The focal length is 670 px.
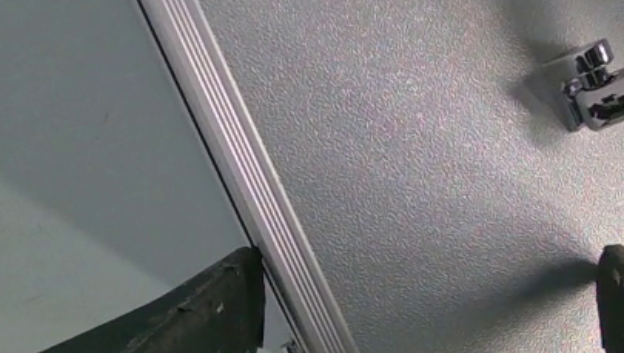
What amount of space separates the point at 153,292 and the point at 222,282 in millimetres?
169

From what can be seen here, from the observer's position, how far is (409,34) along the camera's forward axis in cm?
14.1

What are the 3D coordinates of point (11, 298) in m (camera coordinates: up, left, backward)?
(-0.046, 0.111, -0.275)

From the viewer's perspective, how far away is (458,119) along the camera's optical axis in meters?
0.143

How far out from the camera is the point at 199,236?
11.28 inches

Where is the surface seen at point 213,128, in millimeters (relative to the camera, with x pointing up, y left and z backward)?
(9, 19, -137)

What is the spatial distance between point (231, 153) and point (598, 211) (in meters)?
0.083

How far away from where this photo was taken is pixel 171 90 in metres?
0.285

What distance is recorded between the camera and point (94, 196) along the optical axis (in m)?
0.280

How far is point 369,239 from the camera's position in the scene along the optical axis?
13.9cm

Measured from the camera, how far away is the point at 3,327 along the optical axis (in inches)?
10.83

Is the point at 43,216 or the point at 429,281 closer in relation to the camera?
the point at 429,281

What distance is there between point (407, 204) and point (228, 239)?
6.25 inches

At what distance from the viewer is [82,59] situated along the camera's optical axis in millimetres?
280

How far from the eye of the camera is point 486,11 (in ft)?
0.473

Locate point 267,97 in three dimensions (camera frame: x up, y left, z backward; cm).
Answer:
(1.6, 0.8, -13.8)

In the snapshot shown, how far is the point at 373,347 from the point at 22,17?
0.682ft

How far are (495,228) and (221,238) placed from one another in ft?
0.541

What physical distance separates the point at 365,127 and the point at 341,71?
0.041 ft

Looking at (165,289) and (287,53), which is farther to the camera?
(165,289)

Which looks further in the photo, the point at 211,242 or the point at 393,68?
the point at 211,242
